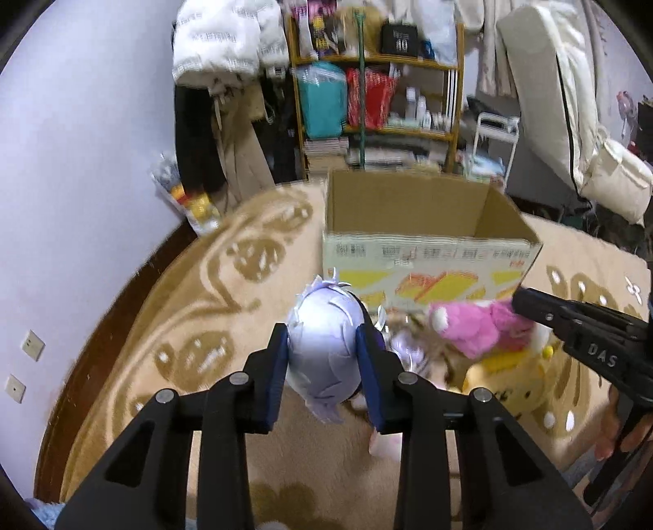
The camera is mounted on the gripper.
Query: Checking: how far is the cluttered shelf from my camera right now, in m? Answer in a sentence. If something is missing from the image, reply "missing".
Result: It's 0.844 m away.
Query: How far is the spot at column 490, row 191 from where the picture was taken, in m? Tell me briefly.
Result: Maybe 0.296 m.
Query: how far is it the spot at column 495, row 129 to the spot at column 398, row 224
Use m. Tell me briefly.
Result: About 0.761 m.
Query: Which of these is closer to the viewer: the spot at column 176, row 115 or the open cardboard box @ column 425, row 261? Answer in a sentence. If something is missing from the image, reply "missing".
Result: It's the open cardboard box @ column 425, row 261.
